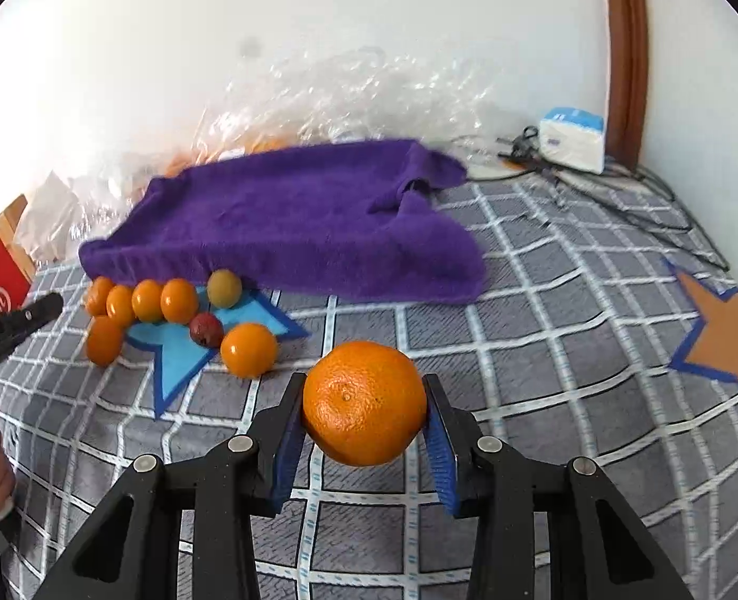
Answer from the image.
(1) Depth reading at pixel [412, 72]?
Solution: Estimated at 13.7 inches.
(2) The dimpled skin at [364, 402] and the blue star-shaped paper cutout at [175, 348]: which of them is farther from the lens?
Solution: Farther: the blue star-shaped paper cutout
(3) Work out how far the rumpled purple fleece towel at [295, 219] is from the camera's viewpoint.
Solution: Approximately 11.2 inches.
